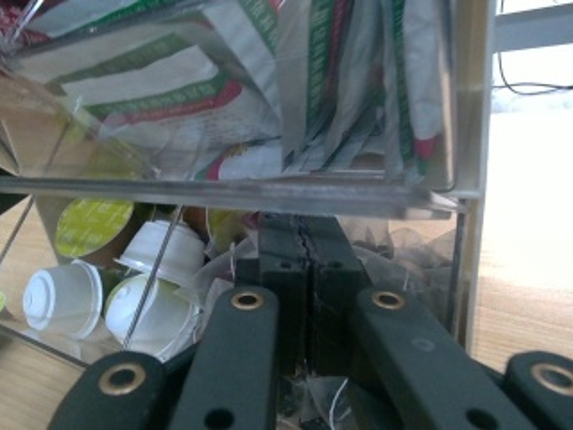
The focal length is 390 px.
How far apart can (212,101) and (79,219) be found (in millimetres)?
157

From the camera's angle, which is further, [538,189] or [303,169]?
[538,189]

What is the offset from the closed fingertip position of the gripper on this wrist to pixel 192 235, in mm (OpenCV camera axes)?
(-54, 5, 104)

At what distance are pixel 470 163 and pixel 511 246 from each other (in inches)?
7.22

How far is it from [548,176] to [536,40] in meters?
1.77

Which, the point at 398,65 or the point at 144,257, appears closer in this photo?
the point at 398,65

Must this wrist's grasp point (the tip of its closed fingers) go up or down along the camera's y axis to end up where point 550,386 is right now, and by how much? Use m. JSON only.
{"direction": "down", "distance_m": 0.017}

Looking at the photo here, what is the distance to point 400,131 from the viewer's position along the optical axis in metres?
0.12

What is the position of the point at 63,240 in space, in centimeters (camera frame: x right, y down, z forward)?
(-13.0, 1.5, 21.8)

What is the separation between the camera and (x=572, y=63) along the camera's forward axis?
1758 millimetres

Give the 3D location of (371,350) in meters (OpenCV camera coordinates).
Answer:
(0.014, 0.022, 0.065)

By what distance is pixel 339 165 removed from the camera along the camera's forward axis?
137mm

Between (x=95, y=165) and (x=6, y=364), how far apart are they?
0.20 meters

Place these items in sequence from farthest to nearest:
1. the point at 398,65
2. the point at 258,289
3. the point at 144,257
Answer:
the point at 144,257, the point at 398,65, the point at 258,289

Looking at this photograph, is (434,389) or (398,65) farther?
(398,65)

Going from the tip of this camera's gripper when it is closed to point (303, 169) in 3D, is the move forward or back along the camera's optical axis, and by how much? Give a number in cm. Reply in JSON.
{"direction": "forward", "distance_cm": 2.7}

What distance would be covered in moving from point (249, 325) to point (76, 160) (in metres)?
0.19

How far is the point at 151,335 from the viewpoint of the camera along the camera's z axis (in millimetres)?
195

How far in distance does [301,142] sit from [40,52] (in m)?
0.08

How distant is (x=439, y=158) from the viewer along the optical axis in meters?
0.12

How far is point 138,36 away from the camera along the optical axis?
96 mm

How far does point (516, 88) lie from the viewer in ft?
6.15

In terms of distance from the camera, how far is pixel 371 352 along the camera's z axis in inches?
2.56

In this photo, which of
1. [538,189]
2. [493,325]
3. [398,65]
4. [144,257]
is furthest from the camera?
[538,189]

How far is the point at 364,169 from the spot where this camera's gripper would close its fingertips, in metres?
0.04

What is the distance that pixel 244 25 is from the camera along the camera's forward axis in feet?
0.33

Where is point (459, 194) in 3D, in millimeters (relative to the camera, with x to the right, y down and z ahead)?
(55, -7, 128)
